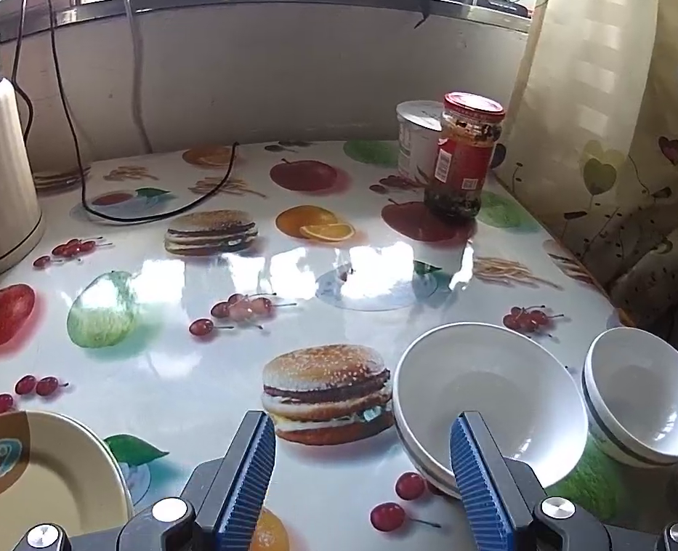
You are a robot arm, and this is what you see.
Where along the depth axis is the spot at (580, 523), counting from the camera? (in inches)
2.5 inches

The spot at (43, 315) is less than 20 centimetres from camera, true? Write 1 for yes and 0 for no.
0

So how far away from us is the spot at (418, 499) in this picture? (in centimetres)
24.2 centimetres

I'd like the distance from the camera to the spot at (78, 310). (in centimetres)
33.5 centimetres

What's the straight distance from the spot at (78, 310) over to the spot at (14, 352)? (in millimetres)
69 millimetres

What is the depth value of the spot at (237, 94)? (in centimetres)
57.9 centimetres

